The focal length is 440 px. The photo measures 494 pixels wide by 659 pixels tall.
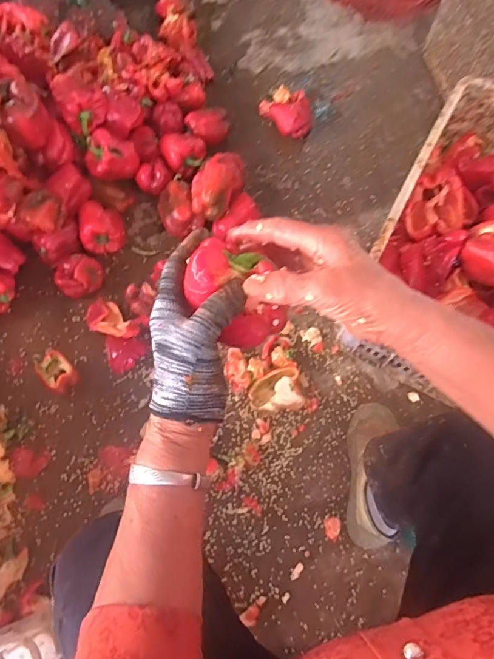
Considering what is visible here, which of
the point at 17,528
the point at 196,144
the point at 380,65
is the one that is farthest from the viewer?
the point at 380,65

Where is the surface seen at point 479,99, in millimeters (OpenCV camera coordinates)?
(464, -458, 891)

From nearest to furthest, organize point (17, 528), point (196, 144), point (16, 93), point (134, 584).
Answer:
point (134, 584) < point (17, 528) < point (16, 93) < point (196, 144)

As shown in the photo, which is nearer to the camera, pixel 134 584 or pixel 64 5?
pixel 134 584

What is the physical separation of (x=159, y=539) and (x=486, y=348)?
262 millimetres

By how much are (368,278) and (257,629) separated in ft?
2.220

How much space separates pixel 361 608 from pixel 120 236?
866 millimetres

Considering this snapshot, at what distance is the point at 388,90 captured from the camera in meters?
1.277

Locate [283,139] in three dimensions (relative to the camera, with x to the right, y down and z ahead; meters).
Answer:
(0.098, -0.503, 1.177)

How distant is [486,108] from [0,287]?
1.045 meters

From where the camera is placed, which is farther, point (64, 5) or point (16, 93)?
point (64, 5)

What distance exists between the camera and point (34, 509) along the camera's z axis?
780mm

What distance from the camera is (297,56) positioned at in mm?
1302

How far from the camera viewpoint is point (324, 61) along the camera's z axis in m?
1.292

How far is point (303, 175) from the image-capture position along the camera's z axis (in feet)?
3.706

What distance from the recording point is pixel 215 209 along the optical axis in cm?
95.0

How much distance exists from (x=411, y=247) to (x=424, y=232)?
1.52 inches

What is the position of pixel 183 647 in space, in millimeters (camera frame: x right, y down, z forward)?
(-40, 203, 273)

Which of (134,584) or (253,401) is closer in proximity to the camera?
(134,584)

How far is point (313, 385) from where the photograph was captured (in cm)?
89.6

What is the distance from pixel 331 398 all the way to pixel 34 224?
704 mm

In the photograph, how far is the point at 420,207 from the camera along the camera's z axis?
86.3cm

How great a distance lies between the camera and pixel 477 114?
91.9 centimetres
